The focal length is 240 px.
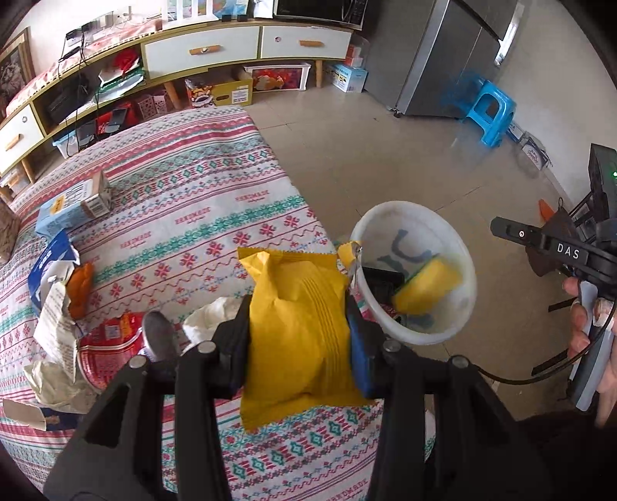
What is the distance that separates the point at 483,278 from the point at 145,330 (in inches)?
36.24

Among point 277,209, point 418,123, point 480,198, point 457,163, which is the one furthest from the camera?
point 418,123

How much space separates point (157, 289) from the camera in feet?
0.624

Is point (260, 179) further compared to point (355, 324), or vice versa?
point (260, 179)

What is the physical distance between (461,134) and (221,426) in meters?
1.818

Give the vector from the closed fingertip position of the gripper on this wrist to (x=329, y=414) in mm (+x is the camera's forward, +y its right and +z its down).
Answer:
(26, 26, 106)

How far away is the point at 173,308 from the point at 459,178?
3.898 ft

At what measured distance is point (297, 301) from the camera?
10.2 cm

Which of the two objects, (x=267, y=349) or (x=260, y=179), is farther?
(x=260, y=179)

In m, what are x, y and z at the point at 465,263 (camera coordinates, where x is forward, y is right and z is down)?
(0.272, 0.234, 0.030)

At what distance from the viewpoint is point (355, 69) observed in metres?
1.046

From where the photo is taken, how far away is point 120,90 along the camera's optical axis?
1.903 ft

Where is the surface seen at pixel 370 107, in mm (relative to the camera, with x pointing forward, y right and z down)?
(1101, 394, -733)

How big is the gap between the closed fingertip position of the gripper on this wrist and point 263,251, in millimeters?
39

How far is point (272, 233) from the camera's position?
24.1 centimetres

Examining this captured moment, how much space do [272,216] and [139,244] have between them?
0.489 ft

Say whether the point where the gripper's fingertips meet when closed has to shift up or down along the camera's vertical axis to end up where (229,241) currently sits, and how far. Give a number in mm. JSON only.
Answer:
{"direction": "up", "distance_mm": 36}

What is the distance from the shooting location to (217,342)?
81 millimetres

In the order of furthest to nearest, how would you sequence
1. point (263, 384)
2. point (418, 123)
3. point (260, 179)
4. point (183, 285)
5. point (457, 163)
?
point (418, 123), point (457, 163), point (260, 179), point (183, 285), point (263, 384)

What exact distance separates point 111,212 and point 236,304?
0.206m

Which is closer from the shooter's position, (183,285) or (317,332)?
(317,332)

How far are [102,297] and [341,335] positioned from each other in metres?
0.230

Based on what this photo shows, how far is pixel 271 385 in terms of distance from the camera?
0.079m

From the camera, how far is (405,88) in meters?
0.940

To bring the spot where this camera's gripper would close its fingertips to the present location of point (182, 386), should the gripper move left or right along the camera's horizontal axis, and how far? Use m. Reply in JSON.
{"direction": "left", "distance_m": 0.034}

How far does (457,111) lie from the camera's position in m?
1.206

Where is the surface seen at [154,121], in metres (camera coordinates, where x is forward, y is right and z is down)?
(0.316, -0.248, -0.209)
